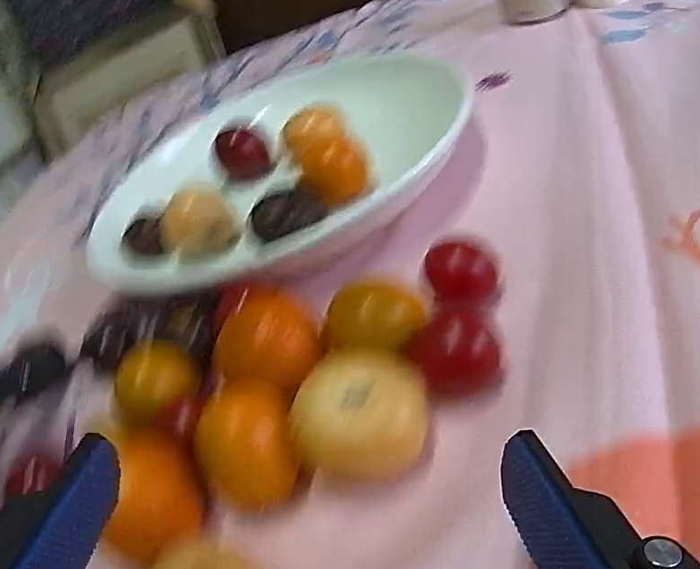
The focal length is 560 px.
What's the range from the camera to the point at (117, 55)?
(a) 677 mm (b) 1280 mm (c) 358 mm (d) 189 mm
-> b
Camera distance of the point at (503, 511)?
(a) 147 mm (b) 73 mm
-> a
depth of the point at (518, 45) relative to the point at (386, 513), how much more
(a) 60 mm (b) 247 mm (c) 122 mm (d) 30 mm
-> b
